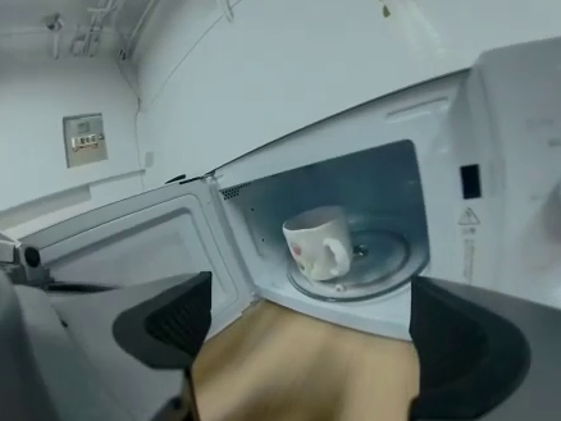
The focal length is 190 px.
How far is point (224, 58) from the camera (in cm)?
111.3
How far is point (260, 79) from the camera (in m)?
1.022
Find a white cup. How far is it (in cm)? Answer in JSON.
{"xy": [317, 242], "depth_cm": 24.7}
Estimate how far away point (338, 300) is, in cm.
22.7
